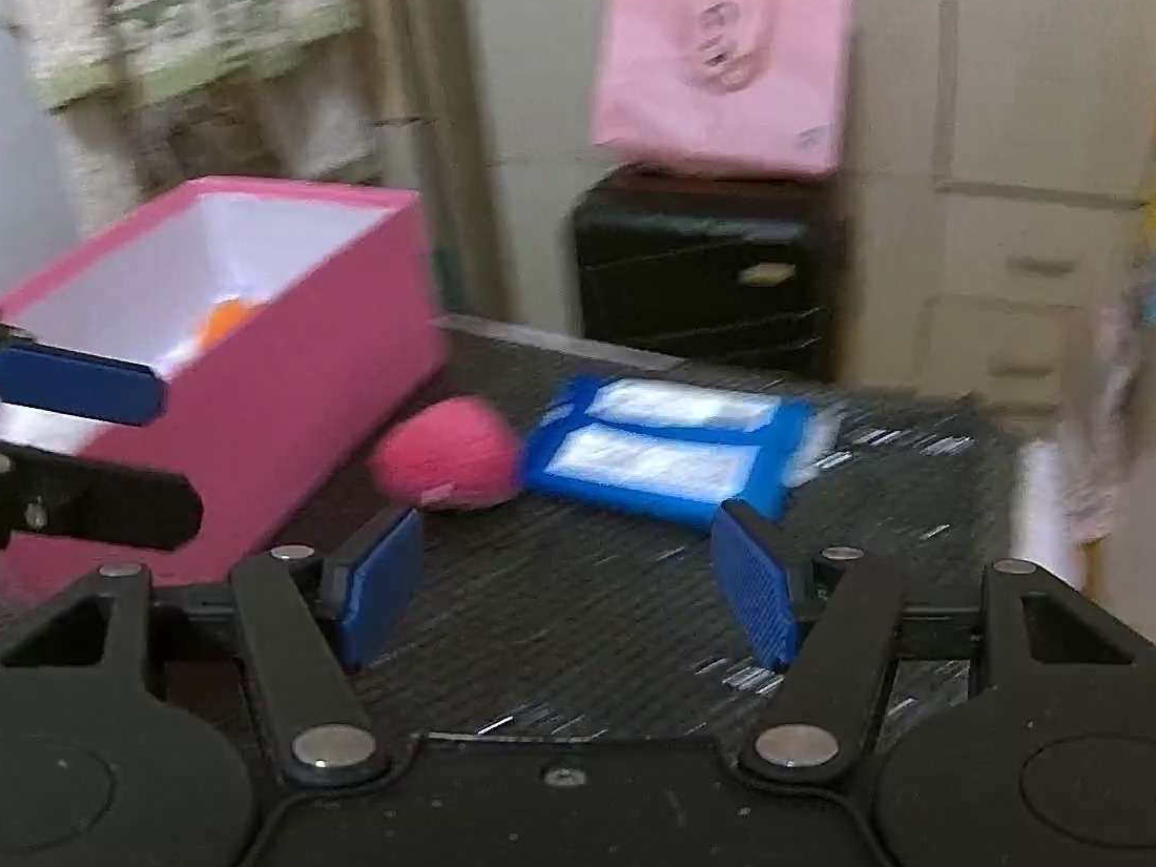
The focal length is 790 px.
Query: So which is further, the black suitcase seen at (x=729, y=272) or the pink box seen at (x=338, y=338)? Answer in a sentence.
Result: The black suitcase, it's more distant.
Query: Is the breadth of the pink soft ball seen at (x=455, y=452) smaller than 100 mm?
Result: yes
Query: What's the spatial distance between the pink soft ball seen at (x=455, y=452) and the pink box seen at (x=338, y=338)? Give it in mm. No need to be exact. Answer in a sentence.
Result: It's about 88 mm.
